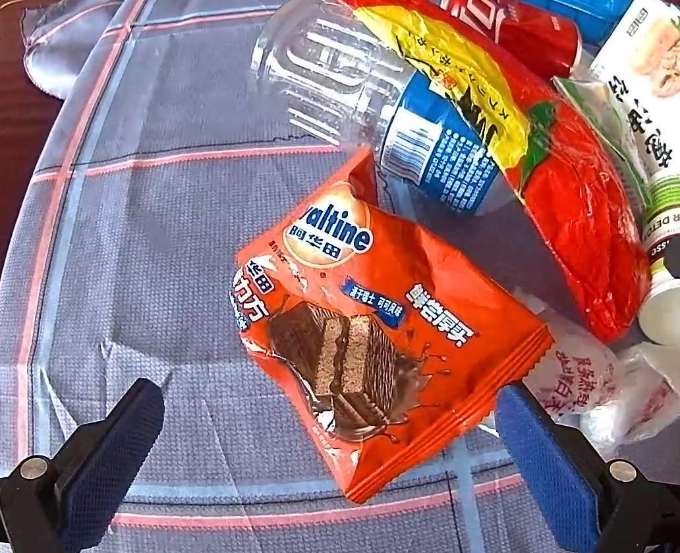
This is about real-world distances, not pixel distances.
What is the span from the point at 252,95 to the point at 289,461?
18.8cm

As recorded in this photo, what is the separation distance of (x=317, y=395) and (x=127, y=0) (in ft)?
1.22

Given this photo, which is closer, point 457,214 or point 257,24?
point 457,214

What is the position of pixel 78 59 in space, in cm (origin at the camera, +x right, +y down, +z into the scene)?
(-22.9, -19.1, 26.4)

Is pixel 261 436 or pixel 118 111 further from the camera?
pixel 118 111

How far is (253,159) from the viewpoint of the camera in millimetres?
189

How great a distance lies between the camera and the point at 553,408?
117 millimetres

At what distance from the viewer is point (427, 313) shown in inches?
4.67

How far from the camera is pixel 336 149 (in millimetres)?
196

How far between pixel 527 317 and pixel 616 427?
0.211 feet

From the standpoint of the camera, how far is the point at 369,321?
12.0cm

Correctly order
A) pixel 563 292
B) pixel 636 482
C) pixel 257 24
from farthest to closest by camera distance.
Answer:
pixel 257 24
pixel 563 292
pixel 636 482

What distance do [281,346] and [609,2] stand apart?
0.45m

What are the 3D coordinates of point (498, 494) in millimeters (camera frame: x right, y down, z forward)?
(61, 83, 130)

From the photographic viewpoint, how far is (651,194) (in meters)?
0.17

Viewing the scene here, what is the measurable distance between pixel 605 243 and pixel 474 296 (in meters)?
0.06

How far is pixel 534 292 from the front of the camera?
17.0 centimetres

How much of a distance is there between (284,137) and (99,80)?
0.14 m

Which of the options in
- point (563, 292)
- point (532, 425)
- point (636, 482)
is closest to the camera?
point (636, 482)

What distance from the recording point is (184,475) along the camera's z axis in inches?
4.91

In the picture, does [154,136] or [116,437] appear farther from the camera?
[154,136]

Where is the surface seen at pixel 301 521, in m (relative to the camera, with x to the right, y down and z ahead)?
(-0.013, 0.085, 0.122)

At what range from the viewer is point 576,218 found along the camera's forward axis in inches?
4.77
